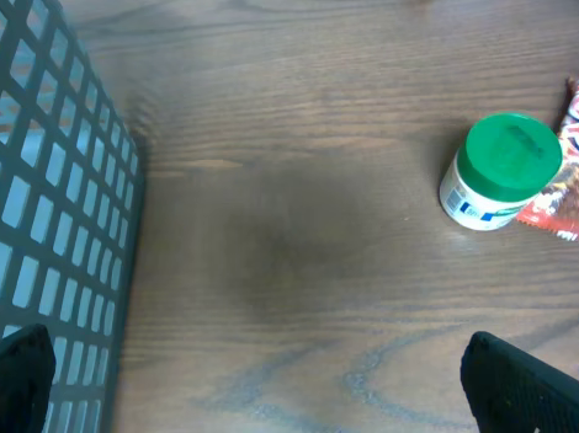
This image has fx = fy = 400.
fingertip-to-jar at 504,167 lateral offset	right by 172 millimetres
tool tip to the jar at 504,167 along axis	201 millimetres
